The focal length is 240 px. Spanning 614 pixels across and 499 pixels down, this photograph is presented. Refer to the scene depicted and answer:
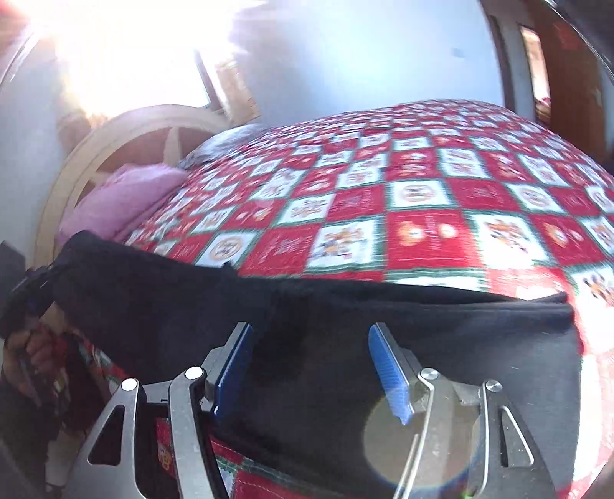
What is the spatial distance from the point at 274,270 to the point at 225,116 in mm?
1833

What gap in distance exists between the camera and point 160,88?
3.508ft

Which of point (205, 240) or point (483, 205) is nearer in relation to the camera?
point (483, 205)

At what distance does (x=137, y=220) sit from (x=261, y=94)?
2.080 m

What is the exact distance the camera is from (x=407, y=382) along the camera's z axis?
2.73 inches

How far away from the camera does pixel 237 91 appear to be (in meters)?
1.474

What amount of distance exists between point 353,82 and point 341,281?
231.6 cm

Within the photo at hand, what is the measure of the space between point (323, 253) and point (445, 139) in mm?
428

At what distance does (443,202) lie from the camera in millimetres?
252

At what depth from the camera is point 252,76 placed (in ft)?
5.974

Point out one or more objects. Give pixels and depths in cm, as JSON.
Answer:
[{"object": "bedspread", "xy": [422, 199], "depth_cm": 26.9}, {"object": "pants", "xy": [422, 345], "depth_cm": 12.4}]

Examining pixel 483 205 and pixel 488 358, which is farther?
pixel 483 205

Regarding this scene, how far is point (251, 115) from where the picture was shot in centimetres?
162.1

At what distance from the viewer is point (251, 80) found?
1.860 m

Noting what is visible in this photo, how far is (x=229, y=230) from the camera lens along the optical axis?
36.0 centimetres

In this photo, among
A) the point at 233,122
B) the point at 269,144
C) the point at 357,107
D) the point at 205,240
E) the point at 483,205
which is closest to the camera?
the point at 483,205

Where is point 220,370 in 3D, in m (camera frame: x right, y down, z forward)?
(-0.033, 0.039, 0.076)

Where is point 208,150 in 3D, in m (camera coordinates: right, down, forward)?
(-0.557, -0.628, 1.111)
